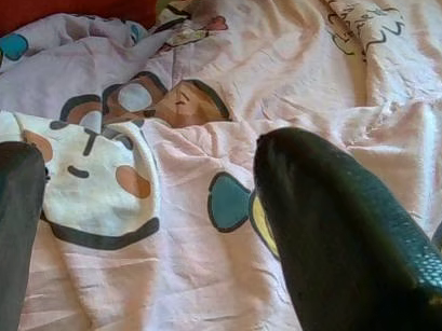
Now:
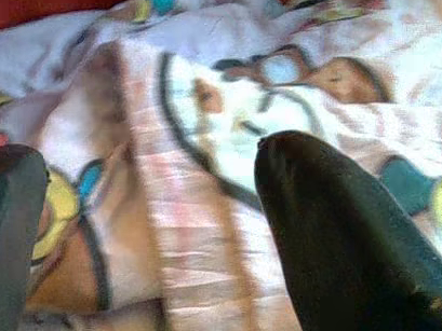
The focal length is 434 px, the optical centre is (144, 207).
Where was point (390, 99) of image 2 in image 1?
[230, 116]
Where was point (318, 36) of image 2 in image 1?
[167, 60]
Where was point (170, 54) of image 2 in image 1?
out of view
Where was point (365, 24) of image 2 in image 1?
[209, 45]
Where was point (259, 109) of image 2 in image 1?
[84, 152]
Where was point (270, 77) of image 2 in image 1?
[125, 105]
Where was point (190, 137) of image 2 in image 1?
hidden
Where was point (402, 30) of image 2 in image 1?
[242, 47]
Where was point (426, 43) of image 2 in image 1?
[261, 58]
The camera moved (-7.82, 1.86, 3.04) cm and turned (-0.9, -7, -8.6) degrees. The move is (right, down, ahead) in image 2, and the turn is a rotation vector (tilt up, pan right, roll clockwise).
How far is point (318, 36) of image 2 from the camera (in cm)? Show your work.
Match in image 1: (167, 60)
Lens distortion: small
With the camera's turn undone = (167, 60) rotated by (0.9, 7, 8.6) degrees = (244, 59)
Parallax in x = 244 - 318 = -74 px
Pixels from centre = 244 - 144 = 100 px
Depth = (focal length × move right - pixels from centre × move ahead) / parallax = (434 × (-7.82) - 100 × 3.04) / (-74) = (-3393.88 - 304) / (-74) = -3697.88 / (-74) = 50.0 cm
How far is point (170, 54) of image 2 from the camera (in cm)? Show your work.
Match in image 1: out of view, so can't triangulate
Estimated depth ≈ 31.3 cm
